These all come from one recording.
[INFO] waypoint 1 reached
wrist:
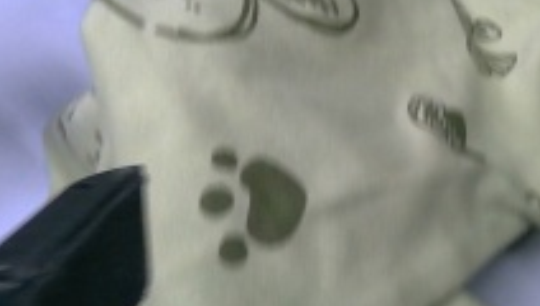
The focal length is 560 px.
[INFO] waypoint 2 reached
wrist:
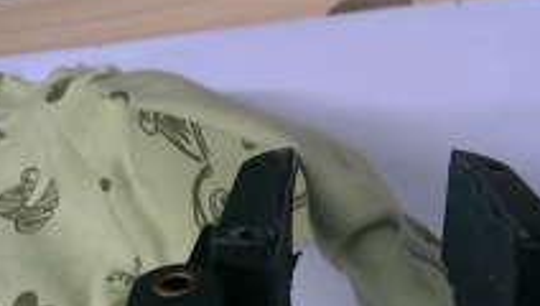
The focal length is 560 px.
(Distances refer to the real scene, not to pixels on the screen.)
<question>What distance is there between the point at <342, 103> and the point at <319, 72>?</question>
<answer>0.022 meters.</answer>
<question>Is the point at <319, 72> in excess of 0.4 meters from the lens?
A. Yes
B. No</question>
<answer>B.</answer>
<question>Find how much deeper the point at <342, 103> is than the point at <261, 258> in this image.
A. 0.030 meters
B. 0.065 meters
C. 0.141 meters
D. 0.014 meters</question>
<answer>C.</answer>
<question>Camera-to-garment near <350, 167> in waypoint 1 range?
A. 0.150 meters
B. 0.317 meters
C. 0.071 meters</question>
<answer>A.</answer>
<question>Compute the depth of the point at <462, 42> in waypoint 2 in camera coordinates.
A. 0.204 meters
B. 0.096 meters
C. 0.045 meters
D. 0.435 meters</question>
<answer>A.</answer>
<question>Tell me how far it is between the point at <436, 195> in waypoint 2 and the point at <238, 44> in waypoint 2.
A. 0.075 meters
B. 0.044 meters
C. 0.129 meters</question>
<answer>C.</answer>
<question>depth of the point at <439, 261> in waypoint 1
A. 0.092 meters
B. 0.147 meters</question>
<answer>B.</answer>
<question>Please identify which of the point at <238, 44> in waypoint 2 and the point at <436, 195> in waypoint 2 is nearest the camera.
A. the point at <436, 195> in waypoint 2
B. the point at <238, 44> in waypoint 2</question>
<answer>A.</answer>
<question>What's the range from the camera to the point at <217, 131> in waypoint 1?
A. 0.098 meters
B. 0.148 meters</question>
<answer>B.</answer>
